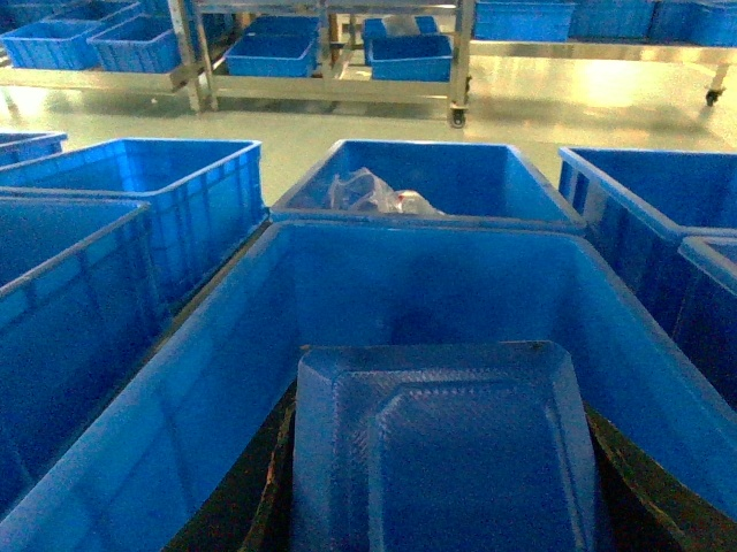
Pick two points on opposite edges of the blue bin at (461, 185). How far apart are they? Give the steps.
Physical span ≈ 34.0 cm
Opposite edges: (302, 178), (554, 190)
Span in the image = √((554 - 302)² + (190 - 178)²) = 252 px
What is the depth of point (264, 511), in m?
0.06
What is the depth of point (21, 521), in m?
0.18
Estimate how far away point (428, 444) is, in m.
0.07
